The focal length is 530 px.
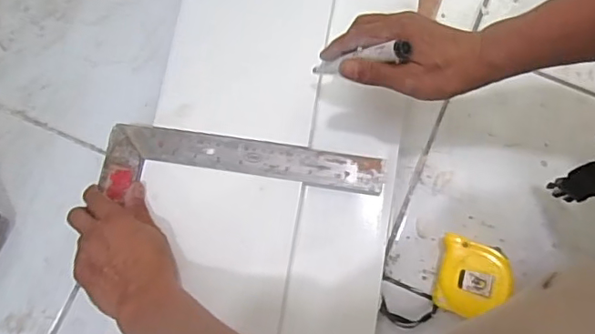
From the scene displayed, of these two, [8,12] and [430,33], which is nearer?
[430,33]

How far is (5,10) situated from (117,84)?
17.0 cm

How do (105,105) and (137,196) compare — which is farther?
(105,105)

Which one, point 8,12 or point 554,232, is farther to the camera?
point 8,12

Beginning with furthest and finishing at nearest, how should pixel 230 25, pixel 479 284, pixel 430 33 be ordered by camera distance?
pixel 230 25, pixel 479 284, pixel 430 33

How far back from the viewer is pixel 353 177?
0.558m

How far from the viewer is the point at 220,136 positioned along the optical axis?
58.0 centimetres

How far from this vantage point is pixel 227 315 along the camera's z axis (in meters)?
0.540

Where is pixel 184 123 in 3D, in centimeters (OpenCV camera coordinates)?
(-12.3, -4.8, 58.4)

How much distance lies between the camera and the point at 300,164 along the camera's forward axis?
0.566 m

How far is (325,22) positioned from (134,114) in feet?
0.815

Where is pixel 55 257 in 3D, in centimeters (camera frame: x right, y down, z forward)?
(-26.8, 10.0, 60.0)

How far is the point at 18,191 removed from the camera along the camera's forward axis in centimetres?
61.3

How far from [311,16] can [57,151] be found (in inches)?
13.00

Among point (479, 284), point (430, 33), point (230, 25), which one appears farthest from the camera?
point (230, 25)

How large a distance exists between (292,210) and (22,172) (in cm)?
31.5

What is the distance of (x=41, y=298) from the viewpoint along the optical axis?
59.0cm

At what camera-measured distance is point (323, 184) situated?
22.10 inches

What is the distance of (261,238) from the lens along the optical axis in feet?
1.842

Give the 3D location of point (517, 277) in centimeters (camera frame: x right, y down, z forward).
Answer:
(24.1, 12.1, 58.3)

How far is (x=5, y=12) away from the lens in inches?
25.73

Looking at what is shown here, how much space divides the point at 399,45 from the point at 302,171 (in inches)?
7.01

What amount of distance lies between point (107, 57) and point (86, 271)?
268 mm
